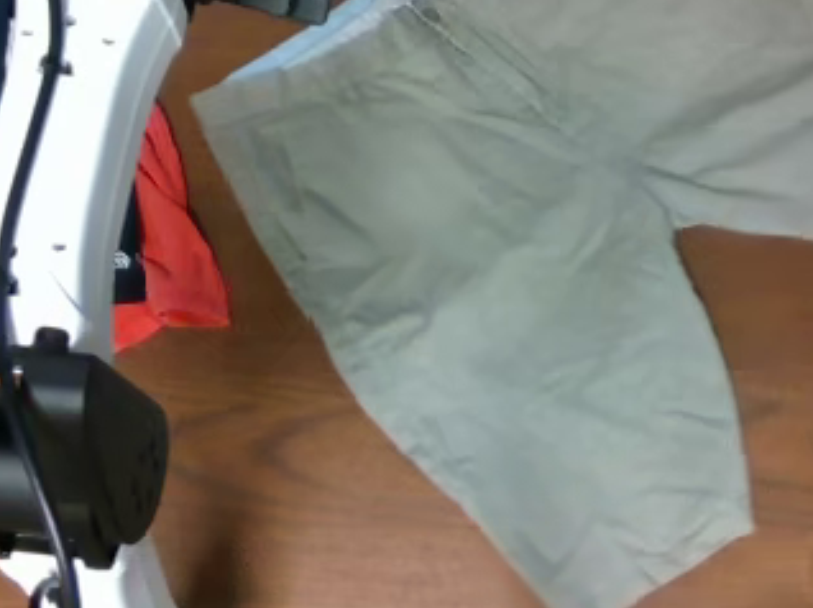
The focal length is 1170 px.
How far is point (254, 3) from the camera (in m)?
0.700
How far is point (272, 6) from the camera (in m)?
0.699
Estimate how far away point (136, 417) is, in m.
0.495
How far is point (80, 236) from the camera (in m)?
0.465
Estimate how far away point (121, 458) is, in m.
0.481
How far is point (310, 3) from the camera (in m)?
0.717
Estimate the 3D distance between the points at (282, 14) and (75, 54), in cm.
23.6
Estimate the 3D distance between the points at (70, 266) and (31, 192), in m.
0.035
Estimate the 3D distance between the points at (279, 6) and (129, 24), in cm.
21.2
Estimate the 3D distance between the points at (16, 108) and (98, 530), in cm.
17.8
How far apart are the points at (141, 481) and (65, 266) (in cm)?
11.0
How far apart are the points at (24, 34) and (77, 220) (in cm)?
9.0
